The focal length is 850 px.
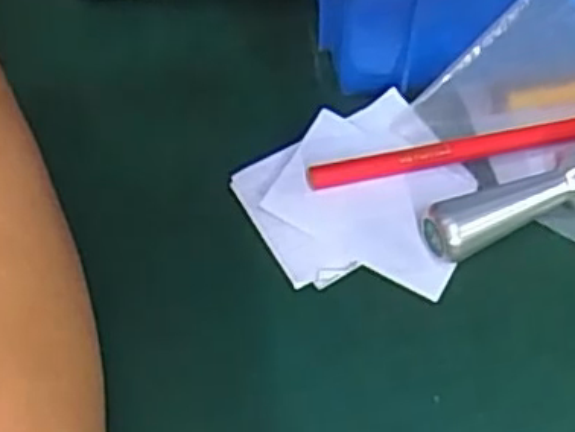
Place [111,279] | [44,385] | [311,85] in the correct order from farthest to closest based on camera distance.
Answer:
[311,85] → [111,279] → [44,385]

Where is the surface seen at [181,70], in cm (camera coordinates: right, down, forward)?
(-4.2, -5.8, 35.3)

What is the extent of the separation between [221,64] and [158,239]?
82 millimetres

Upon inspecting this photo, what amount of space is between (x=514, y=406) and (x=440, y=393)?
0.03 metres

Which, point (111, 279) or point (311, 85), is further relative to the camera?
point (311, 85)

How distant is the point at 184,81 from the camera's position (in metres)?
0.35

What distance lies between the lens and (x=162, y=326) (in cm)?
30.0

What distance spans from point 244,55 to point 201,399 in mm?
146

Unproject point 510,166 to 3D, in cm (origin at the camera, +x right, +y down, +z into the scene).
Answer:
(8.8, -2.0, 32.9)

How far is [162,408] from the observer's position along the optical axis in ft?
0.93

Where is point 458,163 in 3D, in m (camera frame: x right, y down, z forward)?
(0.066, -0.020, 0.322)

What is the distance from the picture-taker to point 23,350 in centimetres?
22.8

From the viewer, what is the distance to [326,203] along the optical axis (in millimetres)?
318

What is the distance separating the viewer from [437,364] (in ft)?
0.94

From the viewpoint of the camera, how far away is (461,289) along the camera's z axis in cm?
30.4

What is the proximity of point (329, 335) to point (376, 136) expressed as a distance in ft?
0.27

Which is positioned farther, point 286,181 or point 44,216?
point 286,181

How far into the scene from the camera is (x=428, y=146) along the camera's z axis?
322 mm

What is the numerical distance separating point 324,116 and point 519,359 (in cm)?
11.9

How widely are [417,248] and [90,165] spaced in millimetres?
128

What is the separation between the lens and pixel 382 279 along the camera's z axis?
12.07 inches

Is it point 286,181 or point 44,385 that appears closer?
point 44,385

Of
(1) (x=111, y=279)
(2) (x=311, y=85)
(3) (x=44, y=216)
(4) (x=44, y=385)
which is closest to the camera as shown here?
(4) (x=44, y=385)
